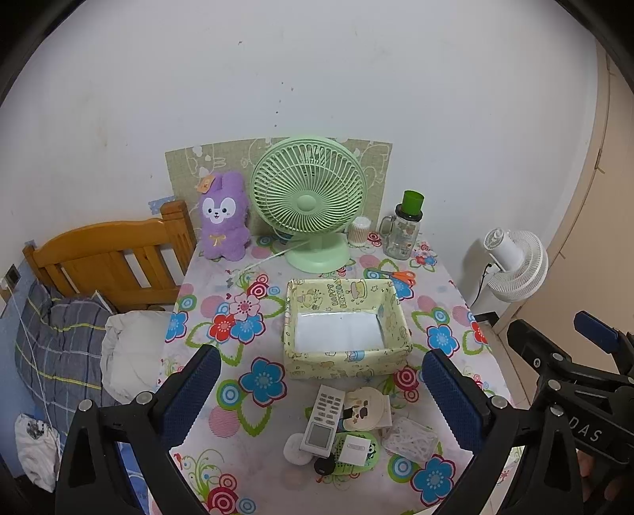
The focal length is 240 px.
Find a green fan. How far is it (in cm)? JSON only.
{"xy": [309, 186], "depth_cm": 39.2}
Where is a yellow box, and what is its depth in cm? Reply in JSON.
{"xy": [307, 296], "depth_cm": 46.0}
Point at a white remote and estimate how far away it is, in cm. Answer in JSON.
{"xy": [317, 440], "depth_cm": 29.4}
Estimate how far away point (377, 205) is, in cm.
68.6
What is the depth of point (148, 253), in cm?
63.4
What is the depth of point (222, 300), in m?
0.517
